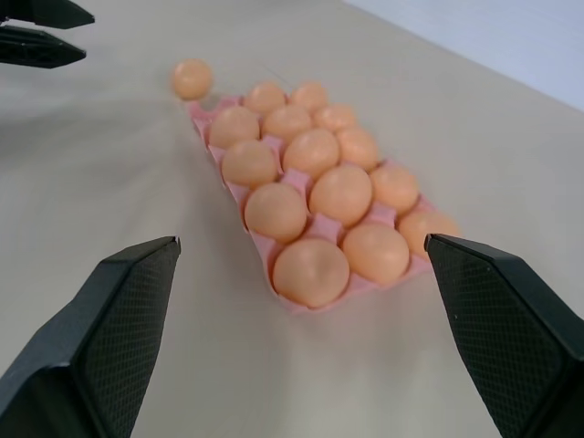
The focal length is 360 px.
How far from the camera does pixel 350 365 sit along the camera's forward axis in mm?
201

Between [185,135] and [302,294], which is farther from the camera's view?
[185,135]

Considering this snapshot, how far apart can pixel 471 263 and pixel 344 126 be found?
245mm

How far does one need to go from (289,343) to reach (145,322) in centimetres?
14.4

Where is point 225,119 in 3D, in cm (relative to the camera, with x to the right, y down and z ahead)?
(-5.0, -8.1, 29.4)

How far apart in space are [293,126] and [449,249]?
21.8 cm

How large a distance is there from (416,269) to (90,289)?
188 millimetres

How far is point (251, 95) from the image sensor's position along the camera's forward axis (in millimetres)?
333

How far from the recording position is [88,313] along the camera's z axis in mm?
61

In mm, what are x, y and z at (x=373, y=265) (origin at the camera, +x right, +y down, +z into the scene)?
(50, 27, 208)

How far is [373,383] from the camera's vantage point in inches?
7.61

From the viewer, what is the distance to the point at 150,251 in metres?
0.083

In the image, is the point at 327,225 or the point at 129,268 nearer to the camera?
the point at 129,268

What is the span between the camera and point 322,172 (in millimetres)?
262

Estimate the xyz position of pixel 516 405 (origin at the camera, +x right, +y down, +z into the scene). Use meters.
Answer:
(0.042, 0.034, 0.065)

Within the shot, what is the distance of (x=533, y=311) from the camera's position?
0.062 m

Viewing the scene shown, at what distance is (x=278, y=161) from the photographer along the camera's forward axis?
274 mm

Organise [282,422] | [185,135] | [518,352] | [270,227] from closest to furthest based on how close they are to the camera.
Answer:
[518,352]
[282,422]
[270,227]
[185,135]

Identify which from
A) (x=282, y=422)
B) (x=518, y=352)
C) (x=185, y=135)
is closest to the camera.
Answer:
(x=518, y=352)

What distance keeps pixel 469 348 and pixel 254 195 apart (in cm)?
16.7

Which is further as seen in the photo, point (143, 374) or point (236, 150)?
point (236, 150)

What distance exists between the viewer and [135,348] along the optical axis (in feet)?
0.235

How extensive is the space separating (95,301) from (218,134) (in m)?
0.242
